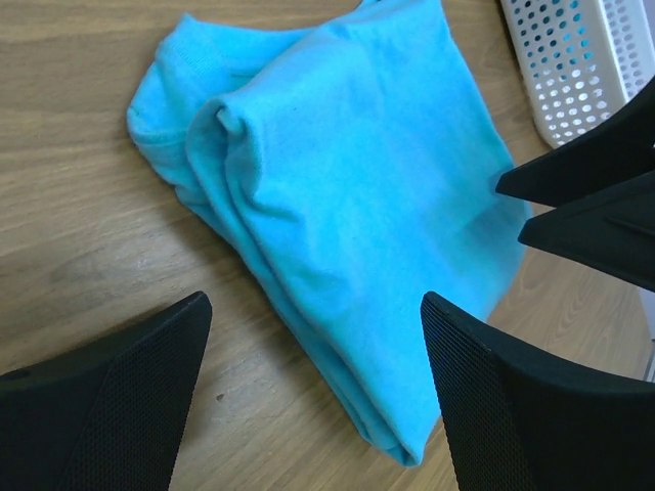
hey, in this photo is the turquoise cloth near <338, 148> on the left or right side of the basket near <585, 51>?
Left

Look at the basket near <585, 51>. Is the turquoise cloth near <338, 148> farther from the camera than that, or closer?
Closer

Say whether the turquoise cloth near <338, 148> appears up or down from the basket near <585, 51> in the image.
Down

